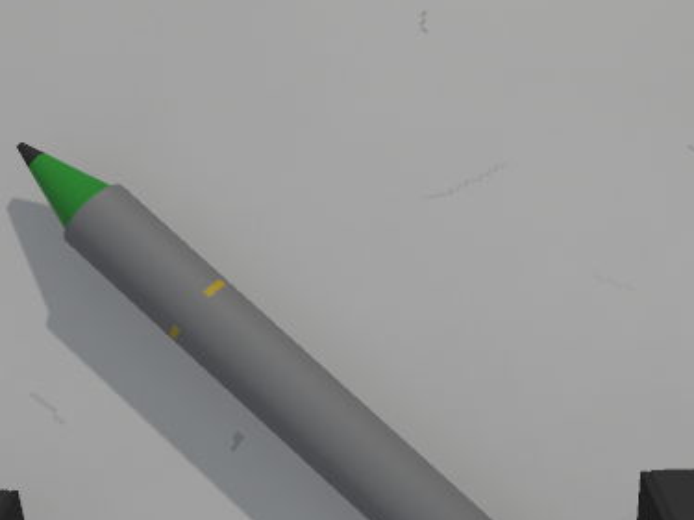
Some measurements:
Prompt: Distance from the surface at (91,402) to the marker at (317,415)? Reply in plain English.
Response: approx 3.6 cm

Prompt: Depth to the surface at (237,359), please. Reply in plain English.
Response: Estimated at 11.6 cm.

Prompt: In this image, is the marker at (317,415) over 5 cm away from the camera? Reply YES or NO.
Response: YES

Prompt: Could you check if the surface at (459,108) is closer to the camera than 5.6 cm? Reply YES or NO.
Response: NO

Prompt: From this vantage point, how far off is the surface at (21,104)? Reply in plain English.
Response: 13.2 cm or so.

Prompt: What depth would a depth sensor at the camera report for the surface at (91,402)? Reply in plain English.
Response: About 12.6 cm from the camera.

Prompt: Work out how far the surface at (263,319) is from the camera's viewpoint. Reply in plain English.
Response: Around 11.9 cm.

